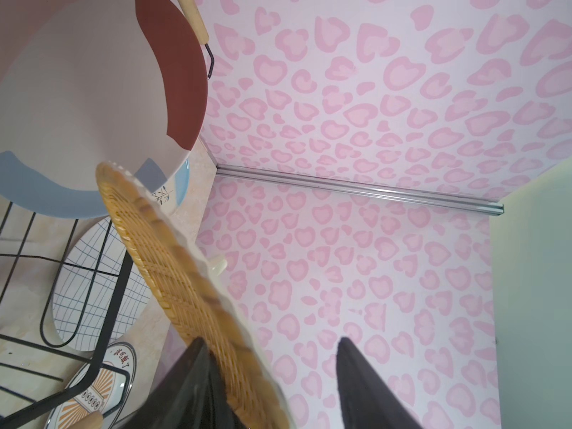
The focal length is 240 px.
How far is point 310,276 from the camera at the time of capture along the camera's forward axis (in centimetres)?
79.9

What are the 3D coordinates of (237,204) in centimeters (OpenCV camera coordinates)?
(-18.7, -3.4, 88.9)

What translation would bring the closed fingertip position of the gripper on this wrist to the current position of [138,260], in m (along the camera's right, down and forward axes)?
(-0.069, -0.029, 0.025)

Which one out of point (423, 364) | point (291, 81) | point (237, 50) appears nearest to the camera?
point (237, 50)

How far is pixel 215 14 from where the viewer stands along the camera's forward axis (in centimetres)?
42.4

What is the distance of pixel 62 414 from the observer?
39.5 cm

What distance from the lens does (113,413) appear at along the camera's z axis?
0.521 metres

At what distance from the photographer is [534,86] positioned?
1.563 feet

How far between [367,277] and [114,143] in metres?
0.751

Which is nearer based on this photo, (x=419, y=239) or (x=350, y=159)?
(x=350, y=159)

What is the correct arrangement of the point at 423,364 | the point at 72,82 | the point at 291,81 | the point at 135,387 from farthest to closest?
the point at 423,364
the point at 135,387
the point at 291,81
the point at 72,82

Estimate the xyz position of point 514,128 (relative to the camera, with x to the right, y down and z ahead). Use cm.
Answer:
(50.1, -17.8, 56.5)

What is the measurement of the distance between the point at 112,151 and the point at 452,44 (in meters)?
0.544

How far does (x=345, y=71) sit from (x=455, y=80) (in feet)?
0.685

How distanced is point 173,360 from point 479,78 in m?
1.010

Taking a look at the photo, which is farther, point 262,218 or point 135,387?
point 262,218

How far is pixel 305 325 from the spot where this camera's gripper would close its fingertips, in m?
0.718

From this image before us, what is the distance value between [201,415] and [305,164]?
77.1cm

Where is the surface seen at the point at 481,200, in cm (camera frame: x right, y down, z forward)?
(63.2, -4.2, 82.5)

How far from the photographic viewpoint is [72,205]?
0.228 metres

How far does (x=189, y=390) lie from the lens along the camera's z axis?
7.1 cm

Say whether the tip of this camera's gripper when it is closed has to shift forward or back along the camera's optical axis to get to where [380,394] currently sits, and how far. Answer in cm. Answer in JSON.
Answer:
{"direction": "back", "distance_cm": 2.7}

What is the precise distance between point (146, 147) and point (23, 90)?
0.136 meters

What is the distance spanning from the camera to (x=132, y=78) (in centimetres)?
24.9

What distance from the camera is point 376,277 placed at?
79.0 centimetres

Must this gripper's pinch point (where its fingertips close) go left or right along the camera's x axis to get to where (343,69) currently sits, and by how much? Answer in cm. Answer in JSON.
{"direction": "right", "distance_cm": 12.1}

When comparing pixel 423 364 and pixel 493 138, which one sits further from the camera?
pixel 423 364
